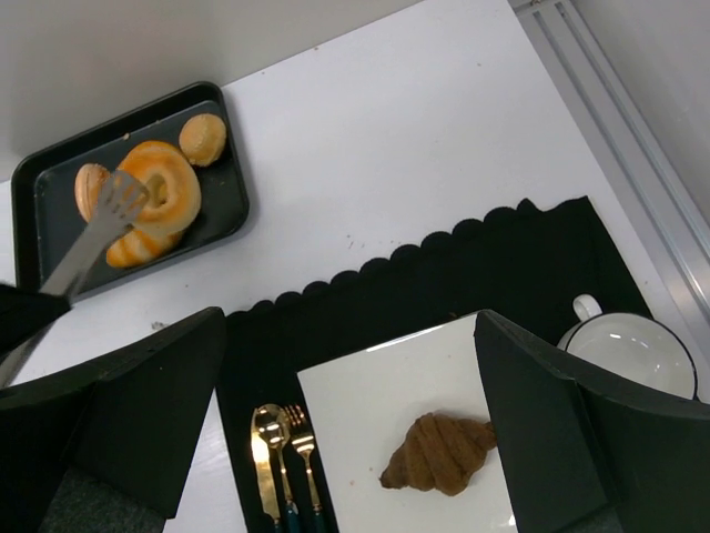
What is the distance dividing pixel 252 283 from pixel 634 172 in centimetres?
46.1

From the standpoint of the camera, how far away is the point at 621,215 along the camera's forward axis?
0.464 metres

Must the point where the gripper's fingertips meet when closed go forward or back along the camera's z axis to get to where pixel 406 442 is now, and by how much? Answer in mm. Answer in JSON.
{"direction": "forward", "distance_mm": 259}

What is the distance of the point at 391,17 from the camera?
0.591 metres

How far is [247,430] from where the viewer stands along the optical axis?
47.8cm

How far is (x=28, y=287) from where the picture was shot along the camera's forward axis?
581mm

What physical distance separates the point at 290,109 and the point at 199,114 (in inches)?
5.31

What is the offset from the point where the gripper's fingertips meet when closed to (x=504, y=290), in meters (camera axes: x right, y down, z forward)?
(0.154, 0.010, 0.313)

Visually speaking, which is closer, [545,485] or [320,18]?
[545,485]

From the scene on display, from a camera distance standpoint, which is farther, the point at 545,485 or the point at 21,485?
the point at 545,485

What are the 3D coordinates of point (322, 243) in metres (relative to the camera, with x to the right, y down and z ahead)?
(-0.051, -0.024, 0.525)

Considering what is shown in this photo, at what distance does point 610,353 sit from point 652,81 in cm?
31.3

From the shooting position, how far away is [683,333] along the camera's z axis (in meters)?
0.422

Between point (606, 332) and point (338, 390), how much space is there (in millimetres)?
268

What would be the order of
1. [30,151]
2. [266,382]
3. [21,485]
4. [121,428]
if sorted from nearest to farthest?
1. [21,485]
2. [121,428]
3. [266,382]
4. [30,151]

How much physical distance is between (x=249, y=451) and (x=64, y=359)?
288mm

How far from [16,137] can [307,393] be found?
546mm

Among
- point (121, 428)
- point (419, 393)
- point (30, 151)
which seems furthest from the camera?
point (30, 151)

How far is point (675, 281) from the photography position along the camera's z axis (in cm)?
44.5

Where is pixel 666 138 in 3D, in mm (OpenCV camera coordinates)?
(343, -142, 490)

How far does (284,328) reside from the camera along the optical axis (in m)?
0.500

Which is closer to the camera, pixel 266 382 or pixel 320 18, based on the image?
pixel 266 382

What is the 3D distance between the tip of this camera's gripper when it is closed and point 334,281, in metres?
0.359

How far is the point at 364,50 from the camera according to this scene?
58.5cm

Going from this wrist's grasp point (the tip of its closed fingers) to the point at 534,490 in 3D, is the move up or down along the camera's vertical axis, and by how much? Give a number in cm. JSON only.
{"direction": "down", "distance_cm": 3.2}

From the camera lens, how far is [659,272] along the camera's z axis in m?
0.448

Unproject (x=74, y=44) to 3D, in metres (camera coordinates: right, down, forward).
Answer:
(-0.337, -0.253, 0.500)
